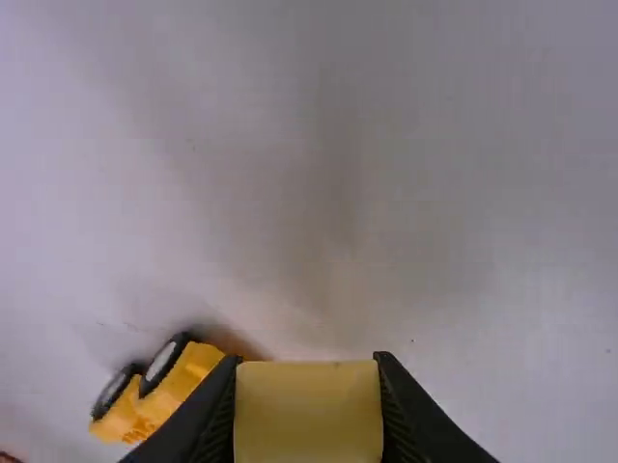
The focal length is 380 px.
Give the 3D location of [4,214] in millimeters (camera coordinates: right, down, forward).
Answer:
(-109, -8, 133)

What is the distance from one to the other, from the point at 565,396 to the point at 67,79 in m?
0.176

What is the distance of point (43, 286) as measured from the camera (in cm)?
15.7

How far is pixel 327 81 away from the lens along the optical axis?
80mm

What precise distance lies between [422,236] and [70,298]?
14.6cm

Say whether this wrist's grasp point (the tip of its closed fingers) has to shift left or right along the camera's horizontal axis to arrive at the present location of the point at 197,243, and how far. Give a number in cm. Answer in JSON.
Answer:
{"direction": "left", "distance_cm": 3.6}

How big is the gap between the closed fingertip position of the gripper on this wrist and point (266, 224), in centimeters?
4.2

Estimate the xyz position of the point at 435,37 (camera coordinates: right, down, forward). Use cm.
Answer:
(2.4, -3.7, 7.0)

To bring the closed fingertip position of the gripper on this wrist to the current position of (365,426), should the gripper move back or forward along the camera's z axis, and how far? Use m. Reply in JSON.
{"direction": "back", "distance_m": 0.017}

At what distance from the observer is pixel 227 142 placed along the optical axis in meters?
0.094

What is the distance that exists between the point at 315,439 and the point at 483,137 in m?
0.072

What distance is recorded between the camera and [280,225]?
10.7 centimetres

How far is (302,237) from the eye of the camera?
0.108 meters

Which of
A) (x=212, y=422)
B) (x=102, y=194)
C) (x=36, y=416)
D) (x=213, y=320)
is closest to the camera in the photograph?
(x=212, y=422)

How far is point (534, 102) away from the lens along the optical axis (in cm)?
7.3

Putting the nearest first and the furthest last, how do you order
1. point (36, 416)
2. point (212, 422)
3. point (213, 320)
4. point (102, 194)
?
point (212, 422) → point (102, 194) → point (213, 320) → point (36, 416)

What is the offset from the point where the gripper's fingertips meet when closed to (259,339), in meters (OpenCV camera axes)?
(-0.020, 0.004, 0.049)

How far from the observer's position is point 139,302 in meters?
0.148

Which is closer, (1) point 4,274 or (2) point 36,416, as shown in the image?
(1) point 4,274

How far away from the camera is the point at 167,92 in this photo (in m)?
0.090

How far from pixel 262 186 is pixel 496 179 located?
57 millimetres

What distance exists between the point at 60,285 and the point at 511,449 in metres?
0.196

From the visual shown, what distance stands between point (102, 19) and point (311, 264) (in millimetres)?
79

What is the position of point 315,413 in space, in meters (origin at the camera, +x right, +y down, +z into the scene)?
(0.001, 0.037, 0.079)

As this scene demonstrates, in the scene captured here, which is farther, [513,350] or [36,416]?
[36,416]

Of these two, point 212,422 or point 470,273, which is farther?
point 470,273

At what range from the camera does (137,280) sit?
0.139 m
